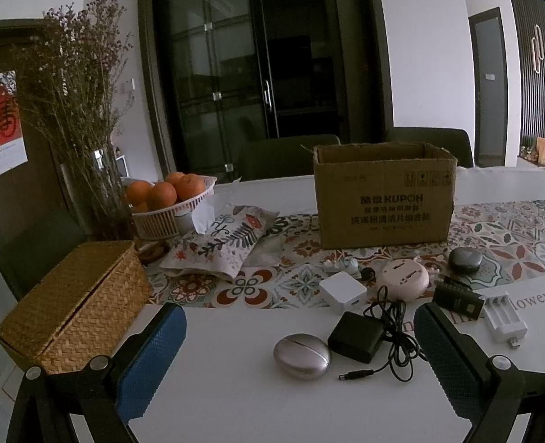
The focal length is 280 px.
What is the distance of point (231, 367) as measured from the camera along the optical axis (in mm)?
280

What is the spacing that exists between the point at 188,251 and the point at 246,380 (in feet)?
0.79

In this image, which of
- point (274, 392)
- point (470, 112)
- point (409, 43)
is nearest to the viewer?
point (274, 392)

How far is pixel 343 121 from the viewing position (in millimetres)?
1711

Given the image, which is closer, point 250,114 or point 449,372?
point 449,372

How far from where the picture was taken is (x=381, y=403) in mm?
205

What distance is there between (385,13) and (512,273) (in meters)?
1.59

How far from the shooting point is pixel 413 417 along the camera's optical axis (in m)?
0.18

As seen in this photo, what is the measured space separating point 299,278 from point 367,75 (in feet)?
5.43

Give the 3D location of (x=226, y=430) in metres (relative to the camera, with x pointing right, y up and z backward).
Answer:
(-0.050, -0.199, -0.208)

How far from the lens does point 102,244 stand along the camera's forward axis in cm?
40.7

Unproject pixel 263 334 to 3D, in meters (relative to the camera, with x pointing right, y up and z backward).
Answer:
(-0.014, -0.138, -0.319)

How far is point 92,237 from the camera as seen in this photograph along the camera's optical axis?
1.511 feet

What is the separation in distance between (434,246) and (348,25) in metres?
1.68

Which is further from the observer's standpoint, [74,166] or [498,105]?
[498,105]

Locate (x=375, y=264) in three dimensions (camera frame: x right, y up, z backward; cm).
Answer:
(15.9, -6.7, -40.4)

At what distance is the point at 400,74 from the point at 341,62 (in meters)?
0.41

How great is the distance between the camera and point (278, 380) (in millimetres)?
256

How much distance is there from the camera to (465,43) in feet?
3.73

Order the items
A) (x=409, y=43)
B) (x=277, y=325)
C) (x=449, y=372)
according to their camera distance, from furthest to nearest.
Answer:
(x=409, y=43) → (x=277, y=325) → (x=449, y=372)

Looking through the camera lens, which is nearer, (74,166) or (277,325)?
(277,325)

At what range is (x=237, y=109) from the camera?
5.580 ft

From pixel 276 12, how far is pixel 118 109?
1275 millimetres
